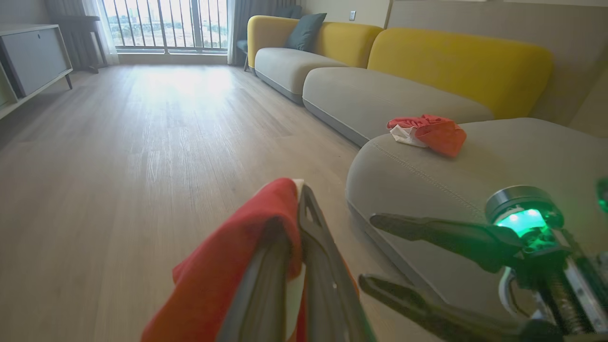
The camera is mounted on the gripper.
Input: farther from camera: the spot at pixel 93,155 or the spot at pixel 220,56?
Output: spot at pixel 220,56
Input: Check whether the distance from the camera to the spot at pixel 473,138 is below 88 cm. (yes/no)
Output: yes
Input: Between the spot at pixel 358,118 and the spot at pixel 177,189, which is further from where the shot was taken?
Output: spot at pixel 358,118
Input: Guess how far the spot at pixel 40,162 is from the lens. Report lengths in centimetres. Leave out the unit.
Output: 101.5
